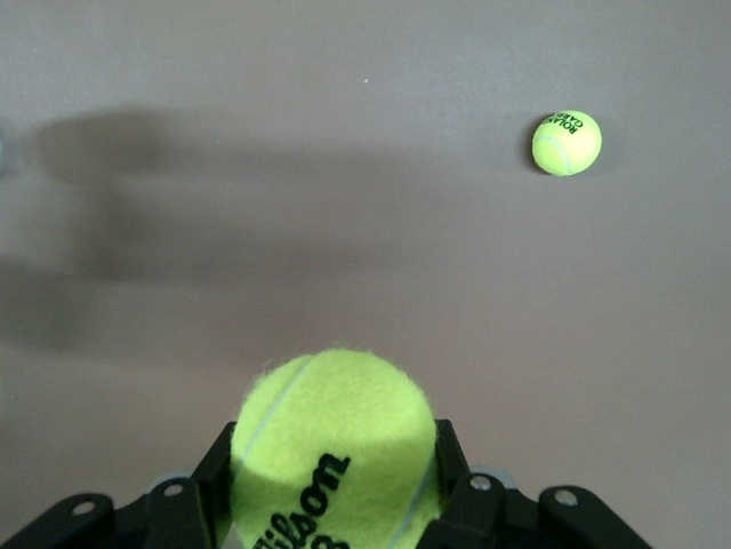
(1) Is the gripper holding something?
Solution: Yes, a tennis ball.
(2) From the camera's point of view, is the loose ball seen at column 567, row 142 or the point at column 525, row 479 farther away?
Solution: point at column 525, row 479
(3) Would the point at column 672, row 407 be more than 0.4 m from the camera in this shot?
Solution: yes
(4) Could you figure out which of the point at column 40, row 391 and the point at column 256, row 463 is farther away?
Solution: point at column 40, row 391
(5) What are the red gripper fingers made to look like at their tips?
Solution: The gripper fingers are black, not red.
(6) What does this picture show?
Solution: A black gripper holds a yellow-green Wilson tennis ball above a plain grey surface, where another tennis ball lies at the upper right.
